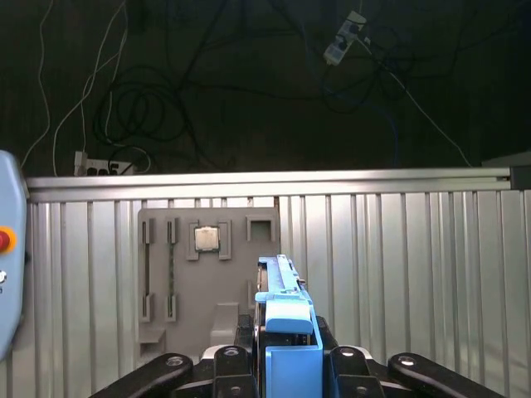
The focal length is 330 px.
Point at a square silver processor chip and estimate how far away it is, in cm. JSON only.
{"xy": [207, 235], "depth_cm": 47.3}
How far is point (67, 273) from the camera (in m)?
0.481
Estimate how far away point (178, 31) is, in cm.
132.1
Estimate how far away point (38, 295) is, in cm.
47.7
